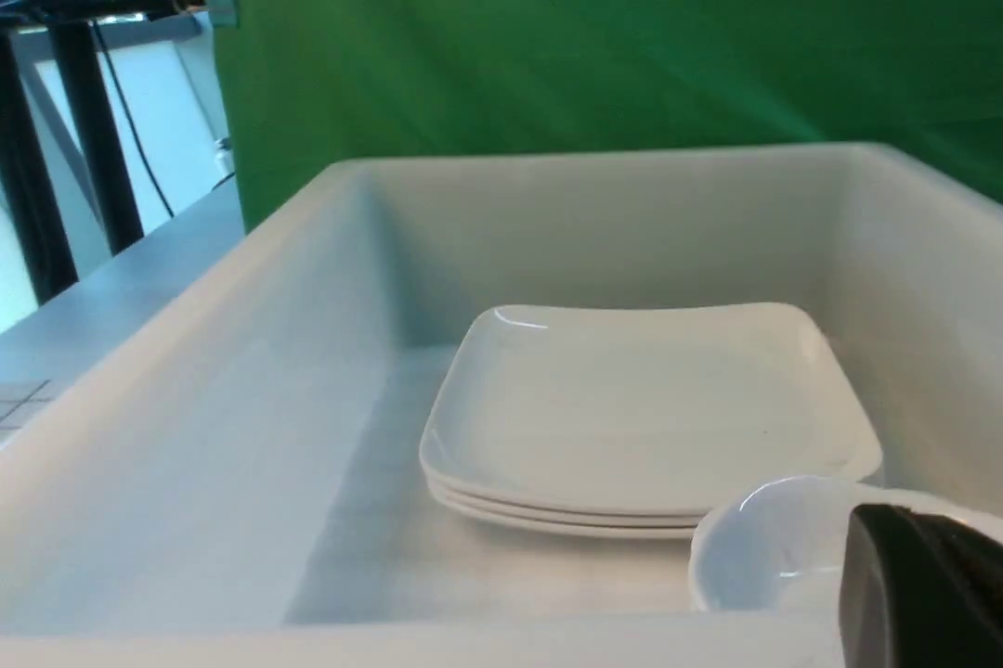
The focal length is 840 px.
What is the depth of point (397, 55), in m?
0.591
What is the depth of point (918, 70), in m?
0.611
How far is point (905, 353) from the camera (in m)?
0.509
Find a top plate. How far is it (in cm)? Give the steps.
Position in the image: (617, 411)
Endpoints: (432, 412), (861, 407)
Apparent size = √((861 − 432)² + (412 − 407)²) = 429 px
Actual size ≈ 24.0 cm
Depth = focal length × actual size / apparent size = 840 × 24.0 / 429 = 47.0 cm
